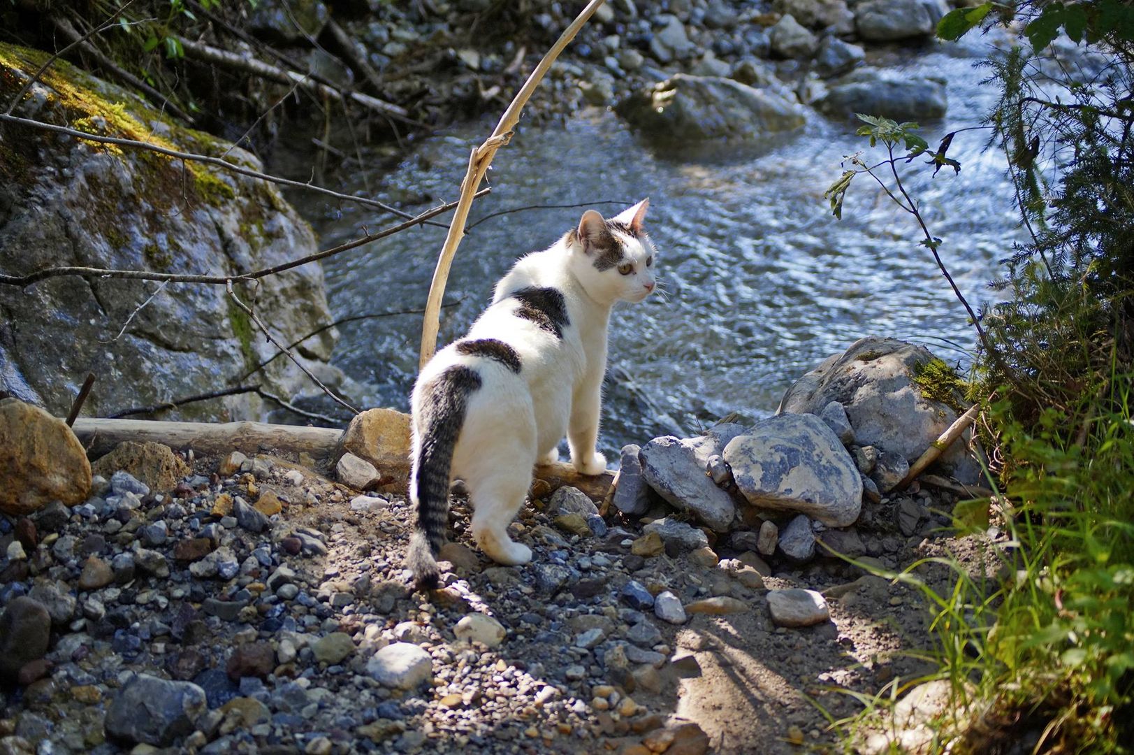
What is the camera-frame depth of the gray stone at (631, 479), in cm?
345.7
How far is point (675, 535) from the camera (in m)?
3.207
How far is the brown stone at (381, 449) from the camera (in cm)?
349.6
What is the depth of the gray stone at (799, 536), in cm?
322.9
